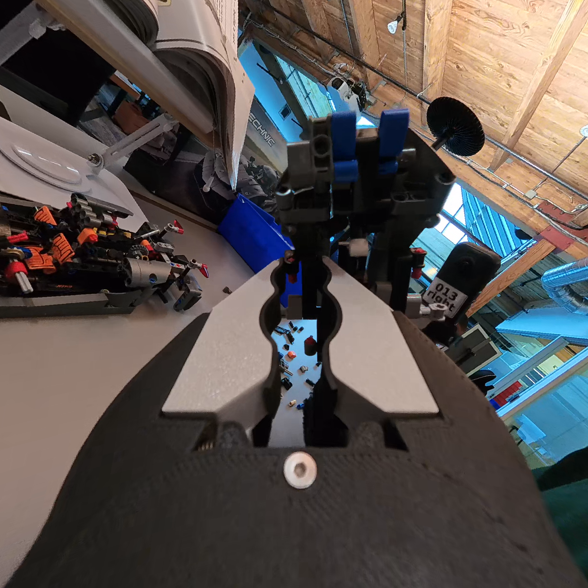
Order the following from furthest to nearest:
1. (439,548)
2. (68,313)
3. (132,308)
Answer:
(132,308) > (68,313) > (439,548)

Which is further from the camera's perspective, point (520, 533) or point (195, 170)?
point (195, 170)

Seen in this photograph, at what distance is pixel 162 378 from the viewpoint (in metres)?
0.073

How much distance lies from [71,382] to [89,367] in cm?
1.6

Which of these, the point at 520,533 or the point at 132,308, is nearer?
the point at 520,533

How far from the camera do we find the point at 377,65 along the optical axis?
412.8 cm

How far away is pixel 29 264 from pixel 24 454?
0.127 meters

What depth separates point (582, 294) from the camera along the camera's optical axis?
12.790 ft

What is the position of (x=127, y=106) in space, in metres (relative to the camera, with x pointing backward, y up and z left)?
(-3.420, 2.442, 2.147)

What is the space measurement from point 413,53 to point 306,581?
5070mm

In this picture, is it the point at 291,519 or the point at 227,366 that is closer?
the point at 291,519

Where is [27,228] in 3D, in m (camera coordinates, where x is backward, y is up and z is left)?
(-0.193, 0.047, 0.190)

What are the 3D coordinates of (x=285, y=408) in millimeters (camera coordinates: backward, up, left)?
(-320, -135, 9)

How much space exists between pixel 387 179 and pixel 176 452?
0.113 metres

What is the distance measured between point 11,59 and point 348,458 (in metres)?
1.305

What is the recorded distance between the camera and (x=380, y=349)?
79 mm

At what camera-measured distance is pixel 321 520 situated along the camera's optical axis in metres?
0.044

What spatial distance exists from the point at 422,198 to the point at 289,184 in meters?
0.057

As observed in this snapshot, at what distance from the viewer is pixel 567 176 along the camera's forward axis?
311.9 centimetres

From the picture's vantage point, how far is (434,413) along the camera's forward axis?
0.063 metres

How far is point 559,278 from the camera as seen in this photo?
130.70 inches

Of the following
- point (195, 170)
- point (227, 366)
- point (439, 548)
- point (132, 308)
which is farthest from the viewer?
point (195, 170)

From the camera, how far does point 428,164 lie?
0.106 metres
